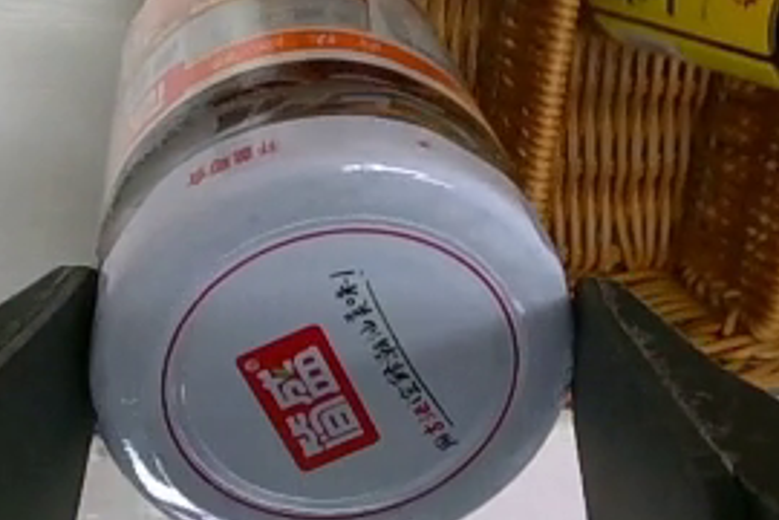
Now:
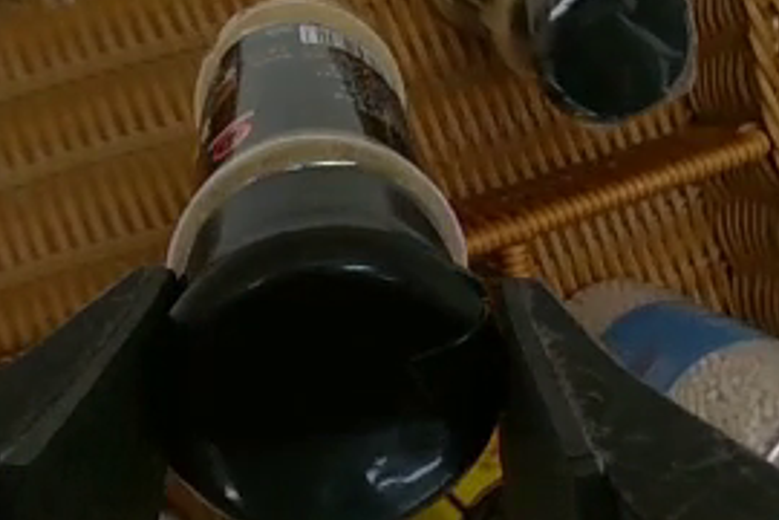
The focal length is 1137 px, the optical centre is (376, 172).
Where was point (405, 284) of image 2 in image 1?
moved
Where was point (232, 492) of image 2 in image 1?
moved
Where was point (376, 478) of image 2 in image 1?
moved
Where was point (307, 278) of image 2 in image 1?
moved
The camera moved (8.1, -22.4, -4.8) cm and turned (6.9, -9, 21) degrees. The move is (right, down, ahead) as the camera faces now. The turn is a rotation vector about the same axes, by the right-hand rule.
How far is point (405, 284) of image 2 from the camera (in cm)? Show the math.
Same point in image 1: it moved, so can't triangulate
Depth by eye ≈ 12.7 cm
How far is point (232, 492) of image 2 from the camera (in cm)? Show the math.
Same point in image 1: it moved, so can't triangulate
Depth by eye ≈ 13.2 cm
